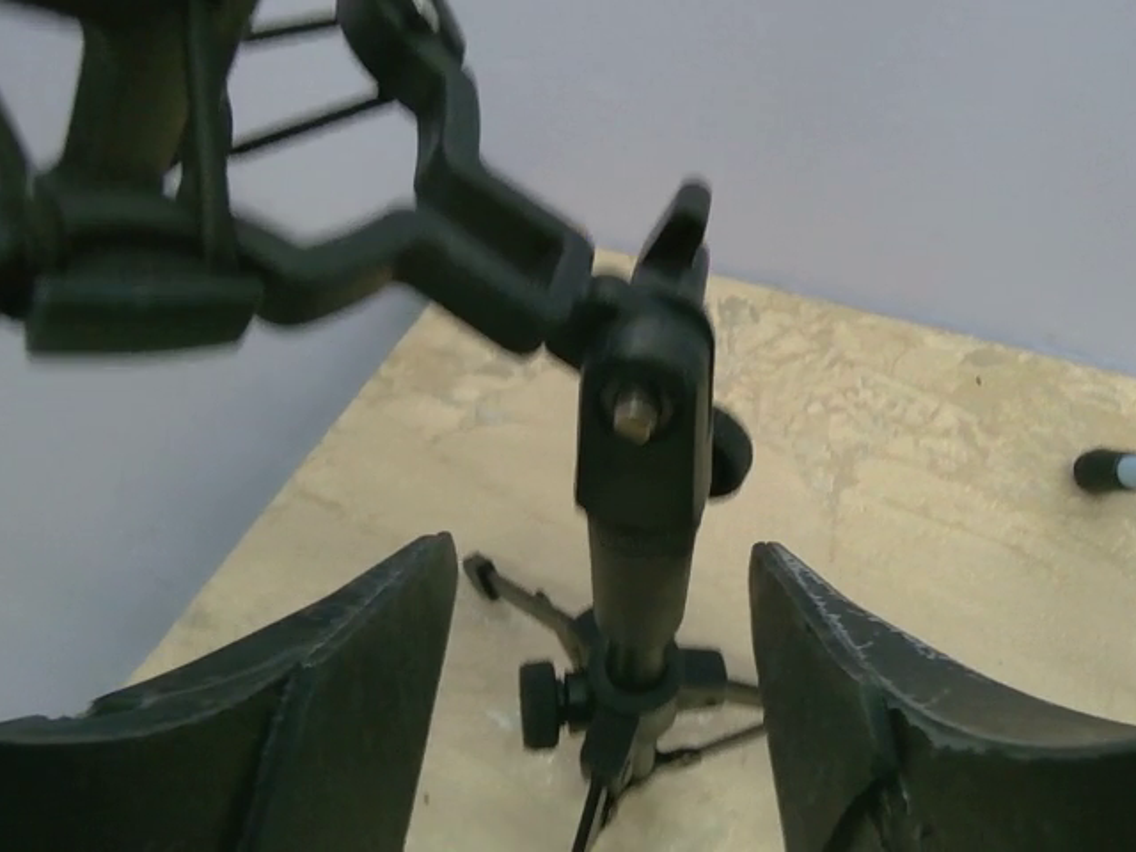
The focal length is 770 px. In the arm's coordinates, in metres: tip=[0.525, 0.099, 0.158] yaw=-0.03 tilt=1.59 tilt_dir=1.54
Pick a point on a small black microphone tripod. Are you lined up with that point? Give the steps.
Small black microphone tripod: at (643, 418)
Going straight down, the gripper lands at: (600, 556)
Offset right in the image ≈ 0.007 m
Offset up in the image ≈ -0.016 m (measured in the arm's xy plane; from this camera angle, the point appears above the landing spot)
Image right, in the arm's axes = (cos(yaw), sin(yaw)) = (cos(-0.03), sin(-0.03)) = (1.000, -0.030)
Image up, in the arm's axes = (-sin(yaw), cos(yaw)) = (0.030, 1.000)
Move = offset right × image right + offset up × image up = 0.007 × (1.000, -0.030) + (-0.016) × (0.030, 1.000) = (0.007, -0.016) m
New position = tip + move = (0.525, 0.099) + (0.007, -0.016) = (0.532, 0.083) m
Distance to move = √(0.007² + (-0.016)²) = 0.017 m
Lined up (within 0.02 m)? 0.017 < 0.02, so yes
